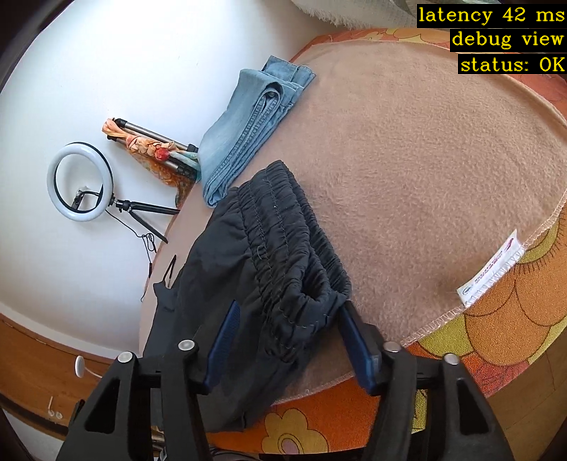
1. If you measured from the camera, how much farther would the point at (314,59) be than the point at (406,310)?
17.9 centimeters
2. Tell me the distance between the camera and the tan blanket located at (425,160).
10.3 centimeters
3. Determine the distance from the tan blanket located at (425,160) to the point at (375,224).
5.2 centimeters
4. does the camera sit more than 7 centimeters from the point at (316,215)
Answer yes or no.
yes
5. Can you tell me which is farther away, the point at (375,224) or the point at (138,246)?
the point at (138,246)
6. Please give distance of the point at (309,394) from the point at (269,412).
4.5 centimeters
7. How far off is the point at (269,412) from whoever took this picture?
12.6 centimeters
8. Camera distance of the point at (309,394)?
11.0 centimeters
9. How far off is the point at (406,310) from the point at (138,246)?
83.1 centimeters
